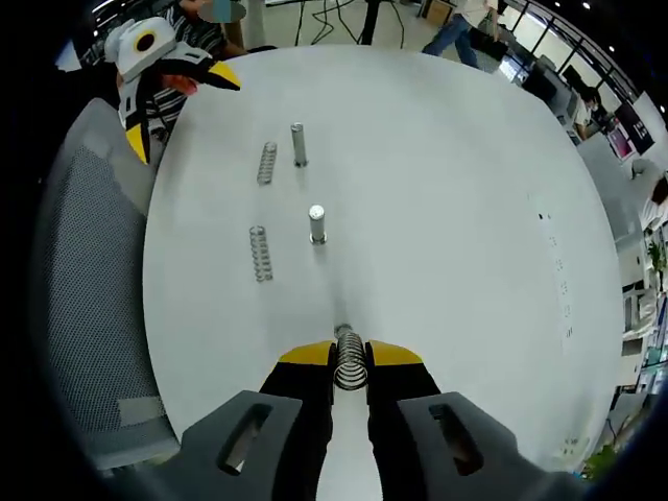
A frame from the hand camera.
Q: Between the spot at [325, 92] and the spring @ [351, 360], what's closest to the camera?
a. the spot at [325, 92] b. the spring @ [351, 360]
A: b. the spring @ [351, 360]
